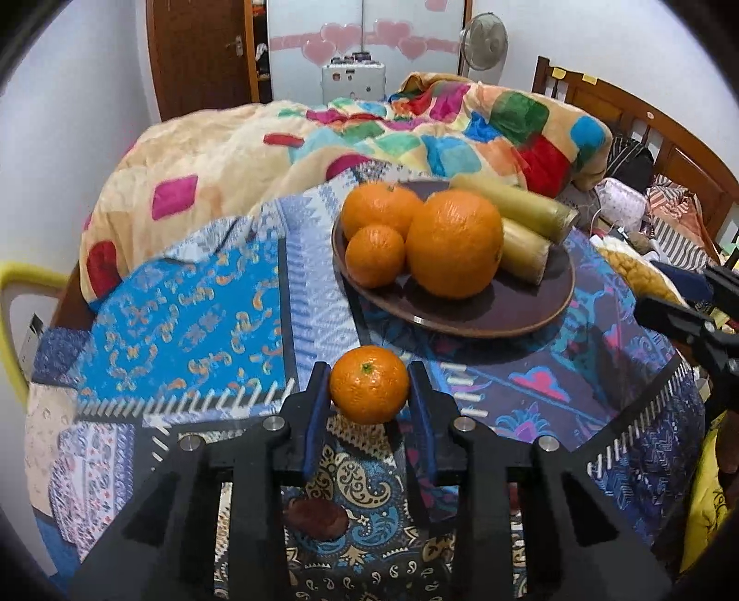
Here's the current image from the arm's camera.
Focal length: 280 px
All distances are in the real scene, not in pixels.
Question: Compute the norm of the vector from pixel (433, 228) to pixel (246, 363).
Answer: 13.2 centimeters

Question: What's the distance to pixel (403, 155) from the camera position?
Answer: 45.2 centimeters

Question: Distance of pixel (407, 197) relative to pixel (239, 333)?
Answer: 14.6 centimeters

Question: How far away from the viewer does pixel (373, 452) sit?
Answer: 12.4 centimeters

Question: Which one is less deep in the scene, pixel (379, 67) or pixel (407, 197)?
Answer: Pixel (407, 197)

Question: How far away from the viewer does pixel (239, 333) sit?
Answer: 17.2 centimeters

